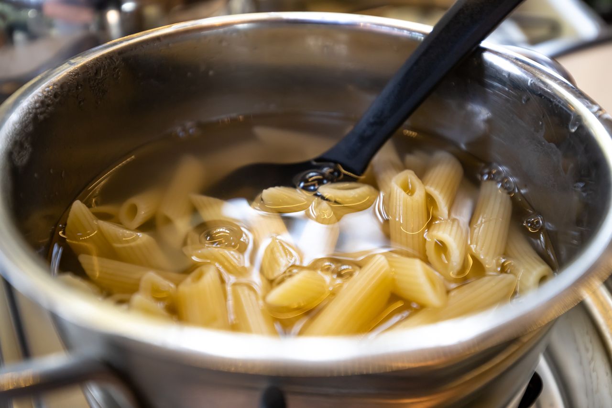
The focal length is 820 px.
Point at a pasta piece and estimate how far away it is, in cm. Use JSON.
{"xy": [467, 299], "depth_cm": 25.3}
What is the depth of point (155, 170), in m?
0.32
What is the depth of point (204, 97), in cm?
33.1
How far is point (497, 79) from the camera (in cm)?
29.3
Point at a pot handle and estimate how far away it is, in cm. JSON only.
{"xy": [544, 61], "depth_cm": 28.7}
